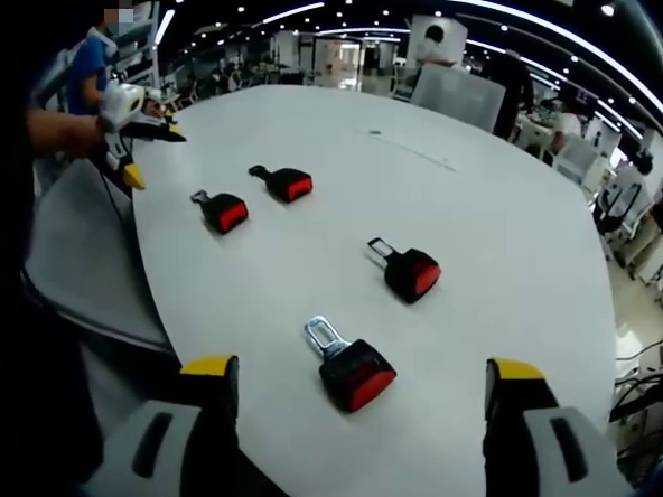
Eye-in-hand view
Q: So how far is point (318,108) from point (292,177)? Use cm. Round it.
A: ~65 centimeters
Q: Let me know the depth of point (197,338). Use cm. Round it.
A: ~20 centimeters
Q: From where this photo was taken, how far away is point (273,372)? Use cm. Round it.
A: ~18 centimeters
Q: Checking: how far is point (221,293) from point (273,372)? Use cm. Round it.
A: ~11 centimeters
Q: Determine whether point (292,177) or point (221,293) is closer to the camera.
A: Point (221,293)
